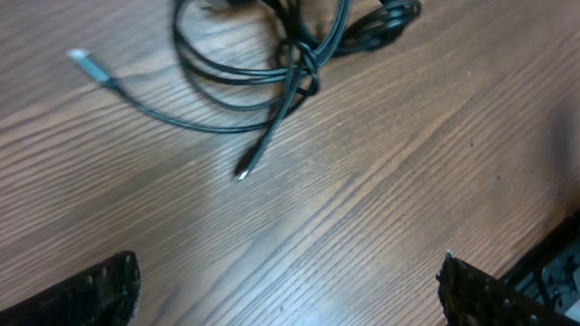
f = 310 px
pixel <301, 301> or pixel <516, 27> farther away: Pixel <516, 27>.
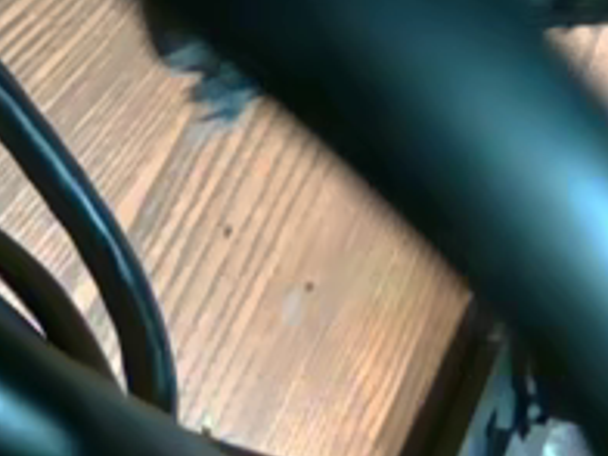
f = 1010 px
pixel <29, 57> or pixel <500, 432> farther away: Pixel <500, 432>.
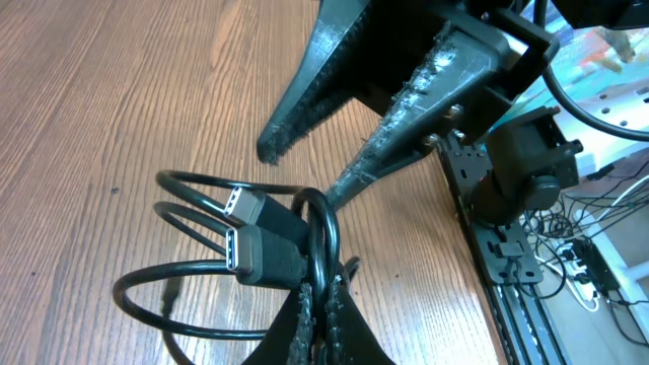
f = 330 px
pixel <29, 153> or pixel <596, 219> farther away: Pixel <596, 219>.
